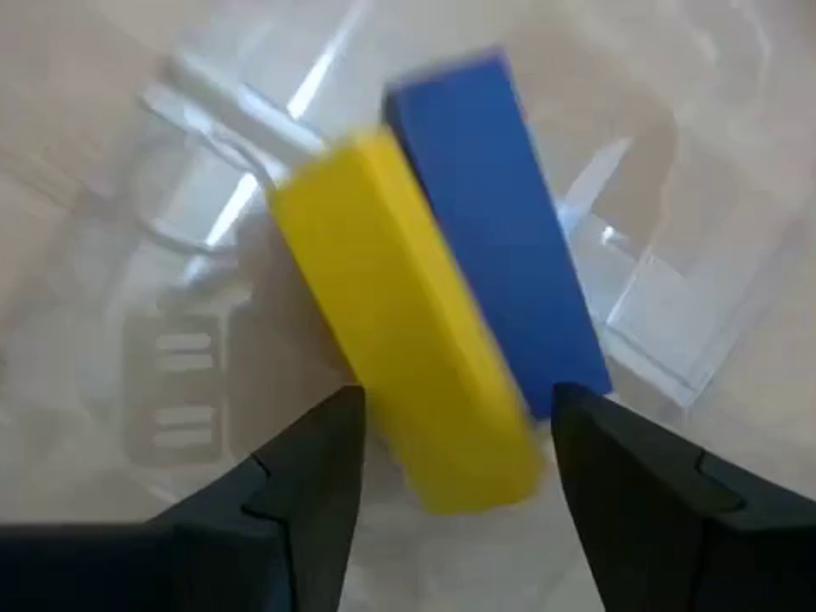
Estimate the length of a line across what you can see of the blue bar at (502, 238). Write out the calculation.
Actual span ≈ 2.1 cm
Edge pixels: (456, 254), (557, 220)
Span in the image = √((557 - 456)² + (254 - 220)²) = 107 px
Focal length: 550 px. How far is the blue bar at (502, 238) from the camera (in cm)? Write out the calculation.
Depth = focal length · actual span / span in the image = 550 · 2.1 / 107 = 10.8 cm
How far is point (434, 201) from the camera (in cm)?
10.4
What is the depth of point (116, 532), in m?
0.035
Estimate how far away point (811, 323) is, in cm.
14.6
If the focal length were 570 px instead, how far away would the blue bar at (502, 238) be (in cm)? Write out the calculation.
Depth = focal length · actual span / span in the image = 570 · 2.1 / 107 = 11.2 cm
